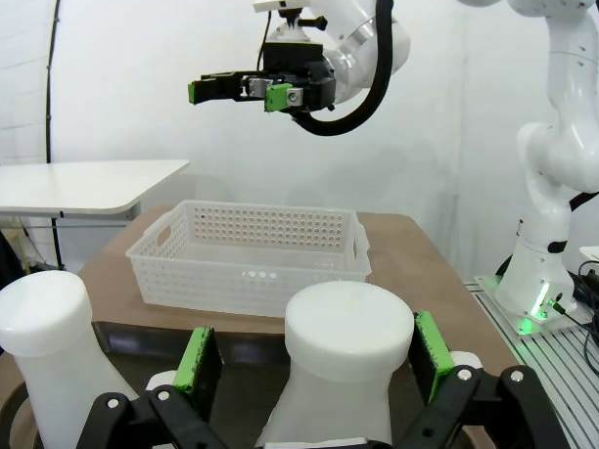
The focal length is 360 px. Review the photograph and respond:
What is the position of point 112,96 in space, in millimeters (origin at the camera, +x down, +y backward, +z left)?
(-581, -1376, 845)

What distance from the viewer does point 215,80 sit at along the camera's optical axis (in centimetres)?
35.6

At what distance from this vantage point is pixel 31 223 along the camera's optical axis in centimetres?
158.3

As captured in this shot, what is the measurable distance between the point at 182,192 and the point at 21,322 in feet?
4.793

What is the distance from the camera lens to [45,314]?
112 millimetres

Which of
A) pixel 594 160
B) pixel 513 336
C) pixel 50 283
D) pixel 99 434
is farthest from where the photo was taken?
pixel 513 336

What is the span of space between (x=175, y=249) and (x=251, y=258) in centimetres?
11.8

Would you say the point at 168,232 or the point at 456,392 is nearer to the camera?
the point at 456,392

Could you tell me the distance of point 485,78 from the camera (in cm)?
131.9

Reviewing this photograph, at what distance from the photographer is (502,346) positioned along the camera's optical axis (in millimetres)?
356

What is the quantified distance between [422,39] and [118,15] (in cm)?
133.4

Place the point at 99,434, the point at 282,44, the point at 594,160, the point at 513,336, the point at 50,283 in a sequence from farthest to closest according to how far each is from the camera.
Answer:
the point at 513,336 > the point at 594,160 > the point at 282,44 > the point at 50,283 > the point at 99,434

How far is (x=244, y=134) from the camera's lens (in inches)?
55.90

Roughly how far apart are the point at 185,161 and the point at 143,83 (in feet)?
1.522

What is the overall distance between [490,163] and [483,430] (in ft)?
4.654

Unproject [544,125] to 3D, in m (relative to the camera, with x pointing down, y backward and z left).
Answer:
(-0.205, -0.590, -0.507)

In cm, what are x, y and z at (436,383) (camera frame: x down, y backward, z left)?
(5.2, -10.1, -4.4)

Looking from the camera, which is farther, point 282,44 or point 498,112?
point 498,112

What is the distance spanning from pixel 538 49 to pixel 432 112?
676 millimetres

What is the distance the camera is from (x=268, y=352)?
32.9 cm

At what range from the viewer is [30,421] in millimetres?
206

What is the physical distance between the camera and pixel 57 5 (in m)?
1.214

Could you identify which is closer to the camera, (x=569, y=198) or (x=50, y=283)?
(x=50, y=283)
